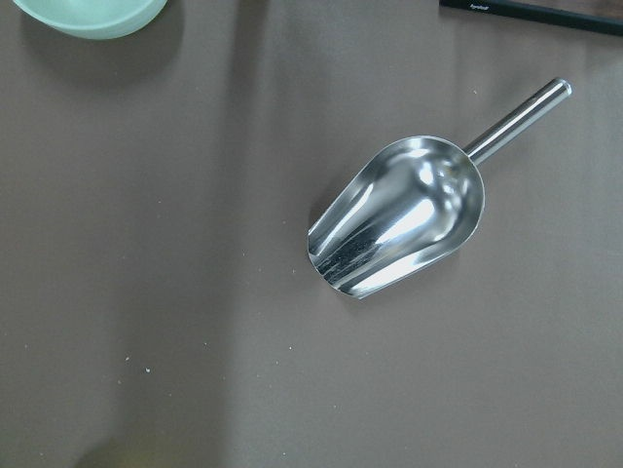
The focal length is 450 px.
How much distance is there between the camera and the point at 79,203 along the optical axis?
14.69 inches

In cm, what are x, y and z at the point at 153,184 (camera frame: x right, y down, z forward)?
(-13.3, -4.0, 37.7)

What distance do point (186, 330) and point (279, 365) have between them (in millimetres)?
83

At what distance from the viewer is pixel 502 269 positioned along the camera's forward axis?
0.389m

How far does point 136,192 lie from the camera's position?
0.376 m

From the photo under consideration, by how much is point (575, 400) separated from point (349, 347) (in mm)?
201

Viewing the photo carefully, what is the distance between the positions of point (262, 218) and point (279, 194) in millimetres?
26

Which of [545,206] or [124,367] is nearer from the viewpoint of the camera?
[124,367]

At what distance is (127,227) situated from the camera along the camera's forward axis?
1.228ft

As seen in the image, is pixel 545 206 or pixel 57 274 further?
pixel 545 206

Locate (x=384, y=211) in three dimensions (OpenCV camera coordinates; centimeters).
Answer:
(5.9, -1.8, 36.8)

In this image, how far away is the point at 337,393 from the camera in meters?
0.377

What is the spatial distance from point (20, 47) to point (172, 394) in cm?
31.7

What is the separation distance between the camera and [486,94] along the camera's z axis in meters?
0.396

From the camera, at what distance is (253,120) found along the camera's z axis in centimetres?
38.4

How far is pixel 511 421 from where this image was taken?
1.256 ft

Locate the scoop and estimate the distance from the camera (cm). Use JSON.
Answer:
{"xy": [399, 219], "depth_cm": 36.7}
